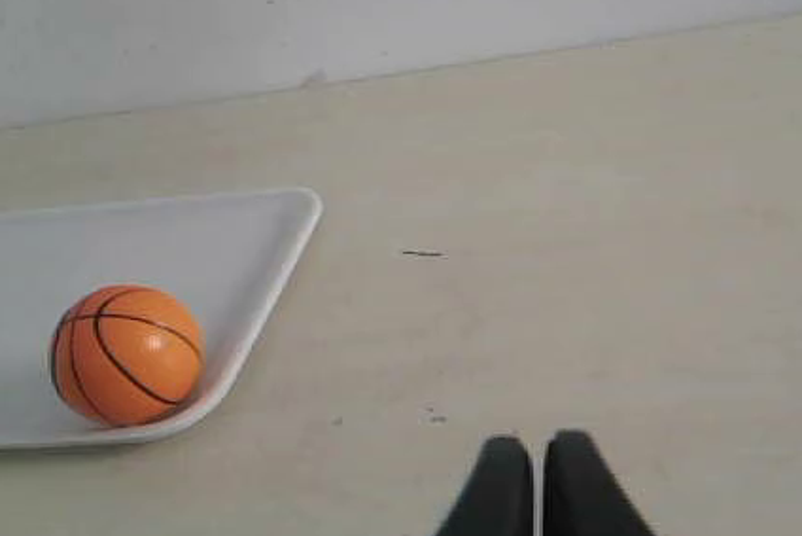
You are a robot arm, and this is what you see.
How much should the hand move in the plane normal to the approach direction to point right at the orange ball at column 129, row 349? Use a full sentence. The alignment correction needed for the orange ball at column 129, row 349 in gripper coordinates is 0.16 m left and 0.10 m down.
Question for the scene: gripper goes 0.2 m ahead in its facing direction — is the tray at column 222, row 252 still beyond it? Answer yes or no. Yes.
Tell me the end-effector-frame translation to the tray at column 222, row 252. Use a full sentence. Using the gripper's own axes, the move from the fingertips to the tray at column 222, row 252 is 0.17 m left, 0.11 m down and 0.38 m forward.
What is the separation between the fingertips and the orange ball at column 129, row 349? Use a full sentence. The gap from the gripper tips to the orange ball at column 129, row 349 is around 0.30 m.
